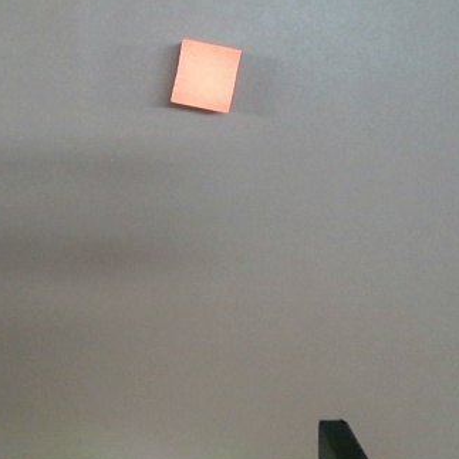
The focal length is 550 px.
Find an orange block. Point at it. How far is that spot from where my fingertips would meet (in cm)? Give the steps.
Where the fingertips would meet: pixel (157, 429), depth ≈ 16.4 cm
Orange block: pixel (205, 76), depth ≈ 56.2 cm
Forward = object depth − fingertip depth = 56.2 − 16.4 = 39.8 cm
Right of the fingertips ≈ 2.2 cm
Down from the fingertips ≈ -21.7 cm
Straight-line distance = √(forward² + right² + down²) = √(39.8² + 2.2² + (-21.7)²) = 45.4 cm
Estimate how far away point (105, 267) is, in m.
0.662
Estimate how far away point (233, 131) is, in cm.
61.5
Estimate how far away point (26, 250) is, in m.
0.656
